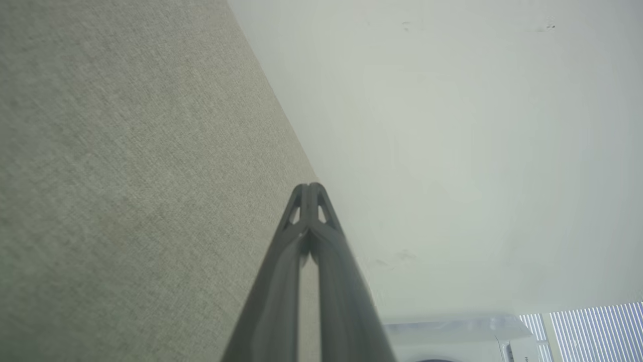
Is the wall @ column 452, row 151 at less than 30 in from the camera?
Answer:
Yep
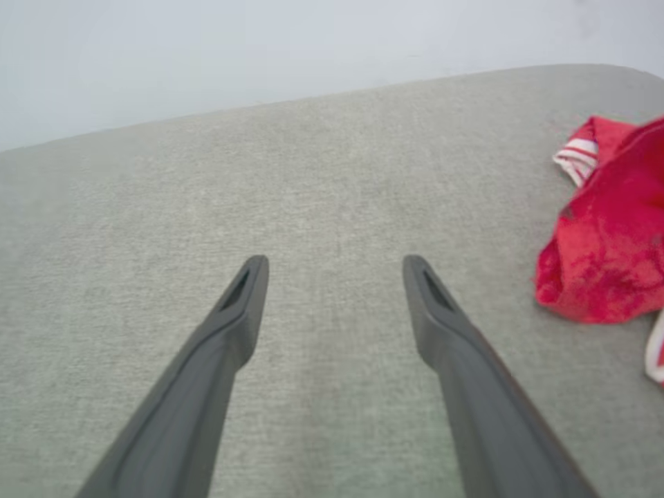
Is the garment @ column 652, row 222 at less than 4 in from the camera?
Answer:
Nope
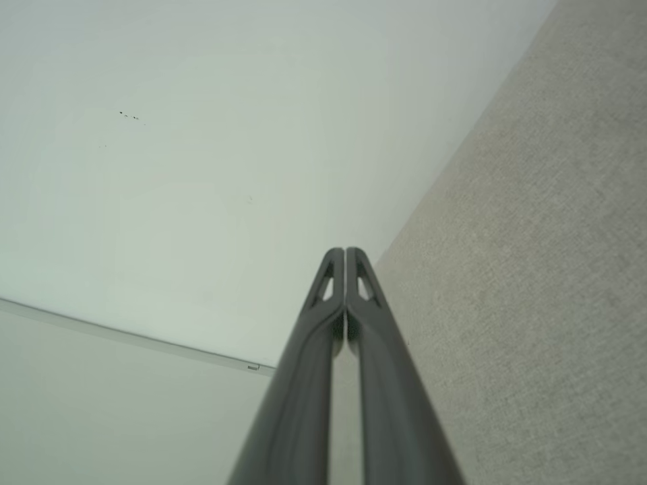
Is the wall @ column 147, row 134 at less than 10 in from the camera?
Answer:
Nope
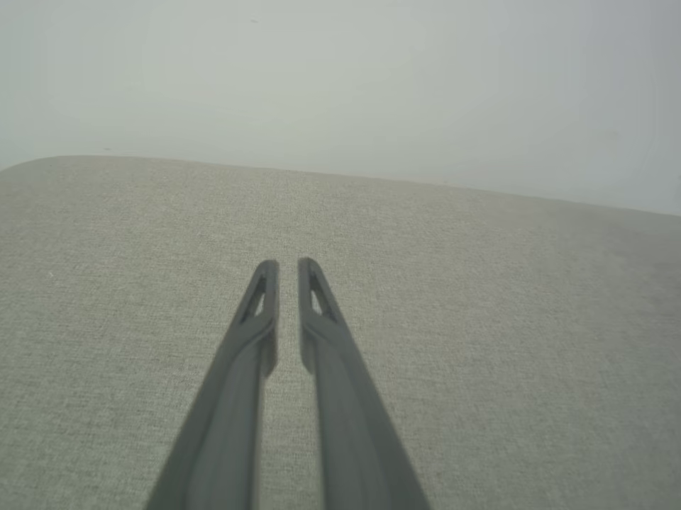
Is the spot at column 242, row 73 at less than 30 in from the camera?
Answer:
Yep
